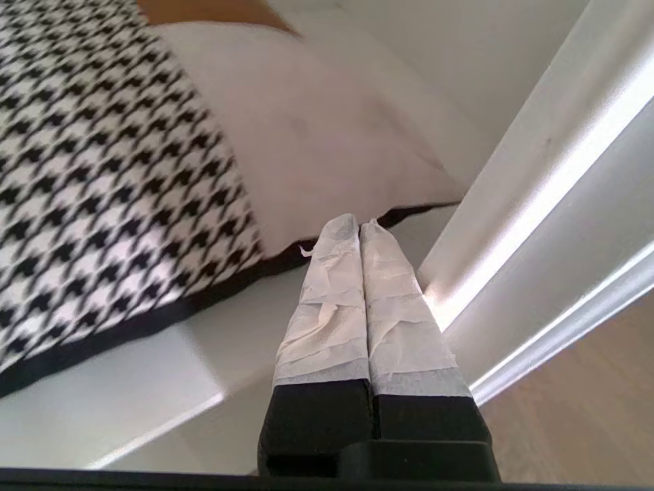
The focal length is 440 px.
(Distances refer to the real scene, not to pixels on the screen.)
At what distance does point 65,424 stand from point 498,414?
90.8cm

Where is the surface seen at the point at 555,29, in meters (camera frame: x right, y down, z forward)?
(0.244, -0.231, 0.490)

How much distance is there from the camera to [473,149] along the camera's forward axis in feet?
1.941

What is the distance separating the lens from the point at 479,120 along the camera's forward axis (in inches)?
24.37

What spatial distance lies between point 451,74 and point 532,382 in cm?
77.5

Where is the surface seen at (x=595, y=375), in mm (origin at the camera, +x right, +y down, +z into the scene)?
(671, 326, 1138)

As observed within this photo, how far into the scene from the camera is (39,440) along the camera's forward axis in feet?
0.958

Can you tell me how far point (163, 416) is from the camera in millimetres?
320

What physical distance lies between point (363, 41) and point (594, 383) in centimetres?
98.5

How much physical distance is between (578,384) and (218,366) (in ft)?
3.476

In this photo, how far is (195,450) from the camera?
31.4cm

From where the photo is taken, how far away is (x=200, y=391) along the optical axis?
33.7cm

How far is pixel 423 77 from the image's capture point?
67.3 centimetres

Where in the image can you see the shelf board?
[100, 395]

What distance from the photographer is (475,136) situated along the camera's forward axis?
617 mm
